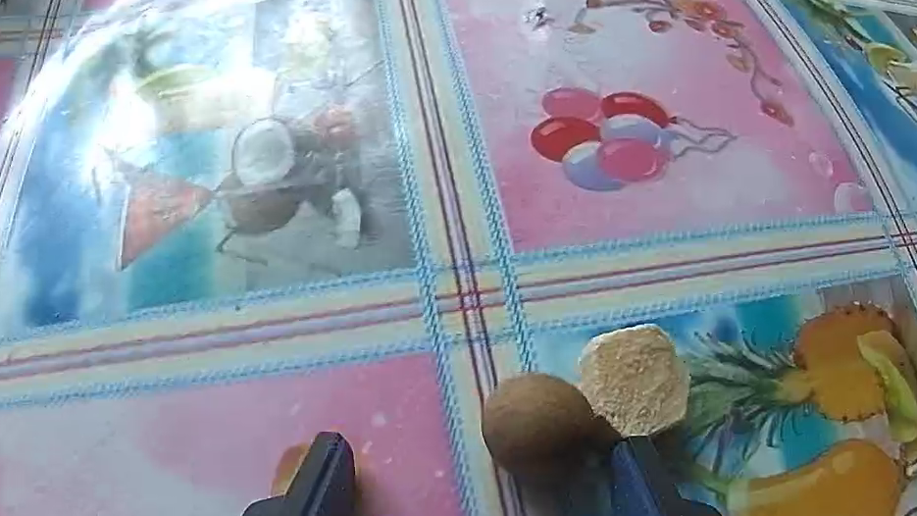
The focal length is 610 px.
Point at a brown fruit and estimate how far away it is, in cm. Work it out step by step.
Location: (538, 421)
Edge pixels: (487, 448), (583, 395)
Size in pixels = sqrt((583 - 487)**2 + (448 - 395)**2) = 110 px
Physical size ~ 2.2 cm
Distance = focal length * physical size / size in pixels = 610 * 2.2 / 110 = 12.2 cm
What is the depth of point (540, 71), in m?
0.18
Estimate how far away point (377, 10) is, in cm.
19.1
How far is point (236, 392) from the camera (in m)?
0.13
